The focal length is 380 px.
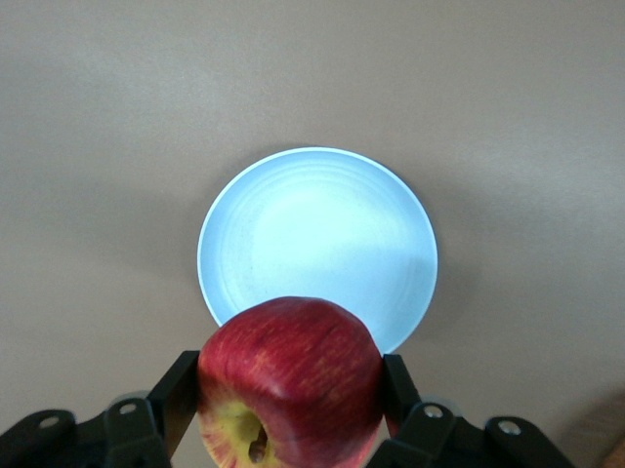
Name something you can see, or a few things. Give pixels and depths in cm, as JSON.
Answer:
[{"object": "apple", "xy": [289, 381], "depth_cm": 11.6}]

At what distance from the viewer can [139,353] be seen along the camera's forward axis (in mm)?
371

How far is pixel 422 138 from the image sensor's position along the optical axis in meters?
0.312

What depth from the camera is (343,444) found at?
0.117 metres

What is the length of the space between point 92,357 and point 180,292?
0.392 ft

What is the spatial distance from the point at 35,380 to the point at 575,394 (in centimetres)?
53.9

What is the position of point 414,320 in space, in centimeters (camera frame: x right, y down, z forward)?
(8.4, 7.0, 32.3)

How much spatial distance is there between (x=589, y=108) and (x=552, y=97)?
0.104 ft

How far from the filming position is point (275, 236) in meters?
0.329

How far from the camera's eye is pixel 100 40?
30.2cm

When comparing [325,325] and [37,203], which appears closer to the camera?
[325,325]

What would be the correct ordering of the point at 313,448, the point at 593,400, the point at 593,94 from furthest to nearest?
1. the point at 593,400
2. the point at 593,94
3. the point at 313,448

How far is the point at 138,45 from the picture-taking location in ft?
0.990

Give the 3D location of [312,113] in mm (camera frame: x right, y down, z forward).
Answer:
(-3, -102, 310)

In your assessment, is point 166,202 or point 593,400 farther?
point 593,400

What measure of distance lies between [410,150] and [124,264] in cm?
27.6

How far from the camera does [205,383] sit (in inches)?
5.20

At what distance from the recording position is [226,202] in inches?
12.27
